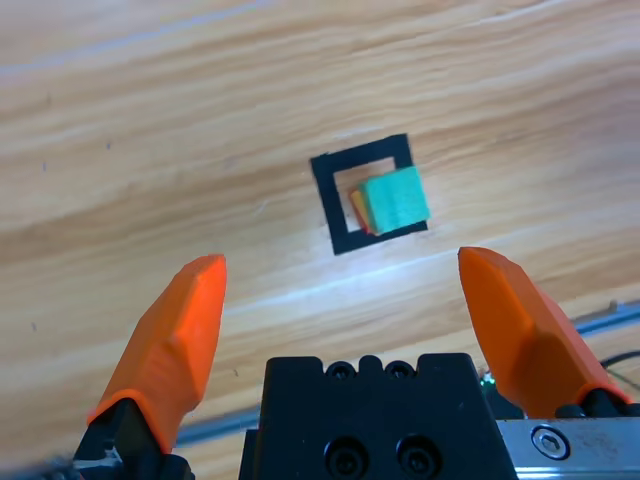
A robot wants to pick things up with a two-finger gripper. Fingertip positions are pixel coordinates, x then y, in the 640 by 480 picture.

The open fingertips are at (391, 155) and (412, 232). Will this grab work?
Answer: Yes

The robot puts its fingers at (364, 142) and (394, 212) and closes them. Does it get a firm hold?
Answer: No

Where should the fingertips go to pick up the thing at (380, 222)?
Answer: [[350, 212], [425, 186]]

